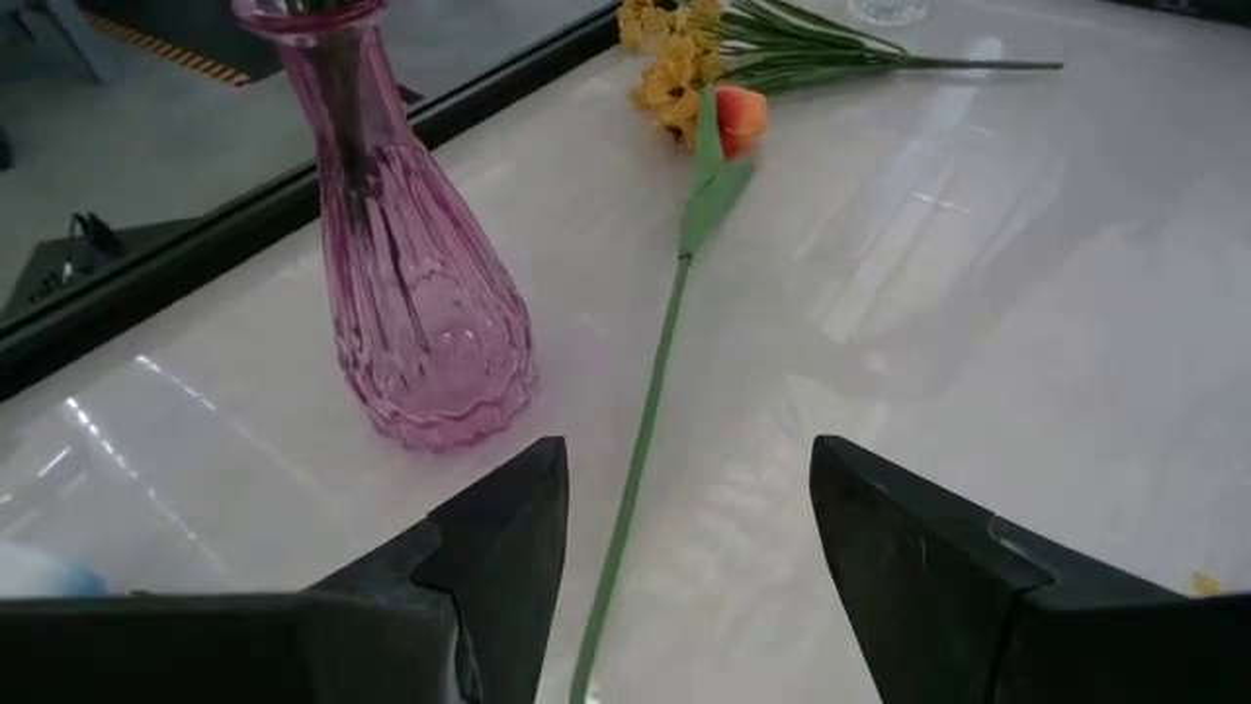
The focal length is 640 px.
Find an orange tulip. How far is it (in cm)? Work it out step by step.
Pixel: (741, 114)
Edges: (741, 87), (741, 155)
Size in pixels = 155 − 87 = 68 px
Real size ≈ 3.6 cm
Depth = focal length × real size / size in pixels = 640 × 3.6 / 68 = 33.9 cm
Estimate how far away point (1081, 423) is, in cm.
23.5
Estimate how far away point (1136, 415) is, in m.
0.236
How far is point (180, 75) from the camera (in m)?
2.235
